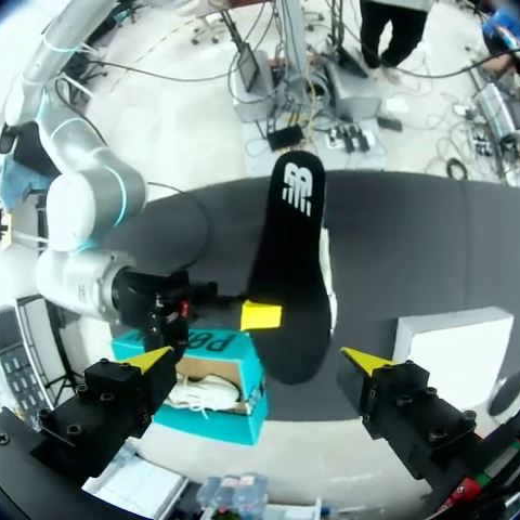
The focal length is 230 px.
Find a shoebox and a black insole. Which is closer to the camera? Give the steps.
Shoebox: pixel (220, 352), depth ≈ 46.4 cm
Black insole: pixel (285, 278), depth ≈ 22.1 cm
Comparison: 22.1 < 46.4
Answer: black insole
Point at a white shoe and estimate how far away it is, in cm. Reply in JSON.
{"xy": [212, 392], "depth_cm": 56.2}
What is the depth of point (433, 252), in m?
0.46
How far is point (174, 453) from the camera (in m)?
1.80
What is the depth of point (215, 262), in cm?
59.0
